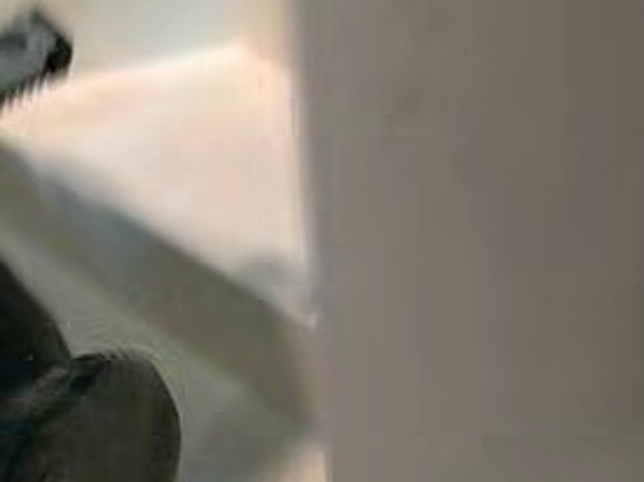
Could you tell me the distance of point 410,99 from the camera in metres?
0.063

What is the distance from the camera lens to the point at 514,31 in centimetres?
6.0

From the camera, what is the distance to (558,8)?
0.059 metres

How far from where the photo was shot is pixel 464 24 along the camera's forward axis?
0.199ft

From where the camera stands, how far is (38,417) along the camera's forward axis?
0.073 m

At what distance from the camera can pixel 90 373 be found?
0.082 metres
